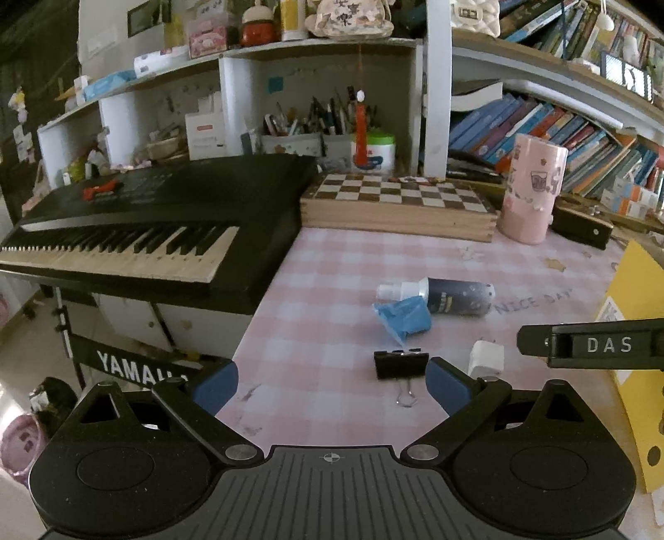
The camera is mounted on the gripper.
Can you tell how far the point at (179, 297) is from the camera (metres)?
Estimated at 0.347 m.
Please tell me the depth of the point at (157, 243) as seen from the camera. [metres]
Its depth is about 0.401 m.
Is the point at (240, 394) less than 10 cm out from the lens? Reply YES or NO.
NO
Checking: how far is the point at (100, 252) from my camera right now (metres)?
Maybe 0.402 m.
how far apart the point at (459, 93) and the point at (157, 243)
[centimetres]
The distance is about 56.5 cm.
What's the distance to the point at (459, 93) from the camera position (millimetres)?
Around 448 mm.
